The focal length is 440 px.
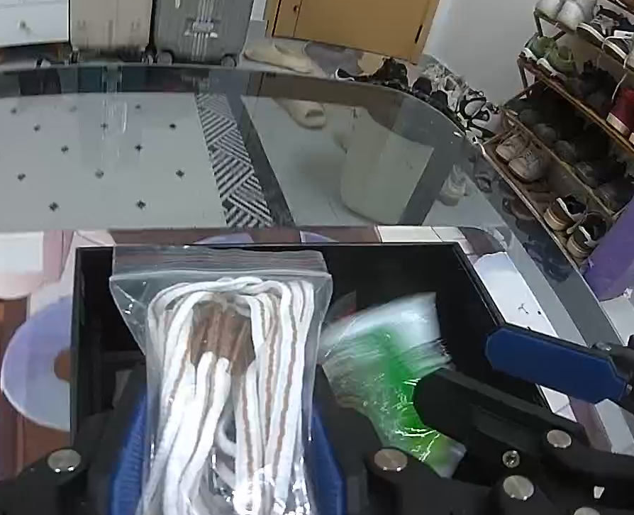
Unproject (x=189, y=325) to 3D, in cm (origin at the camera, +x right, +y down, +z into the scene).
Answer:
(-3.4, 1.8, 11.3)

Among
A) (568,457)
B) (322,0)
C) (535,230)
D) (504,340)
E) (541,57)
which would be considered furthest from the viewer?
(322,0)

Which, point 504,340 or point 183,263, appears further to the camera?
point 504,340

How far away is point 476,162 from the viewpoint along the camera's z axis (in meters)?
0.507

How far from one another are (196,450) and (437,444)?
9.7cm

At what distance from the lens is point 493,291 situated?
0.322 m

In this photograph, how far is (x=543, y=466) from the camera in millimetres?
86

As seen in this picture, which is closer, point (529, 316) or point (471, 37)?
point (529, 316)

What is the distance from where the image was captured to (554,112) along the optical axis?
4.696 ft

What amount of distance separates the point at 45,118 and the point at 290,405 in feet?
1.474

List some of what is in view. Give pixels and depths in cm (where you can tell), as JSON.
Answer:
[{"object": "glass-topped table", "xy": [62, 162]}, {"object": "open black rectangular box", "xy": [465, 282], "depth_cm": 20.3}]

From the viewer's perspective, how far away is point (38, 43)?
1.208 m

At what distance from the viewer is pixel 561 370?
142 mm

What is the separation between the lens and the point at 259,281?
12.6cm

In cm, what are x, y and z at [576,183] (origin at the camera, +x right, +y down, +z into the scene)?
(97.0, -26.6, 138.7)

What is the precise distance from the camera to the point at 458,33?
2.044m

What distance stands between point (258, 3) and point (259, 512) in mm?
2164

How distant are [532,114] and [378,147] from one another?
4.146ft
